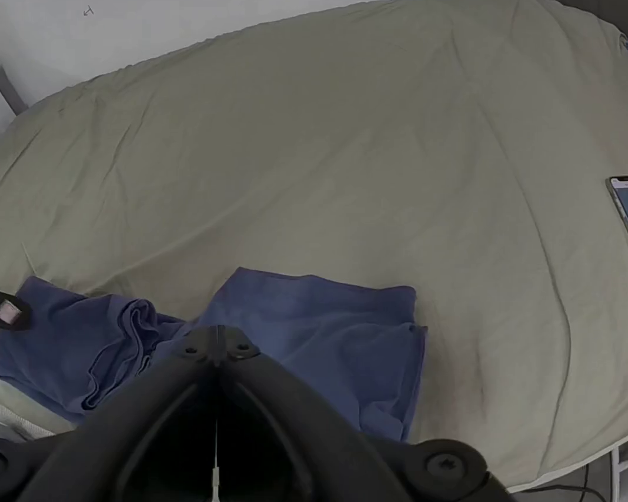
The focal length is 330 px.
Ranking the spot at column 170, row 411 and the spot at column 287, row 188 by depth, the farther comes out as the spot at column 287, row 188.
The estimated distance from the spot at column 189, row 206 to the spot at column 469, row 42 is 611 mm.
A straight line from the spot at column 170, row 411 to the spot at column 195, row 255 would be 305 mm long.
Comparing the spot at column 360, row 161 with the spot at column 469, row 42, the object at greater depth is the spot at column 469, row 42.
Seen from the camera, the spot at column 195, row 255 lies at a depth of 354 mm.
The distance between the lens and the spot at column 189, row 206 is 403 mm.
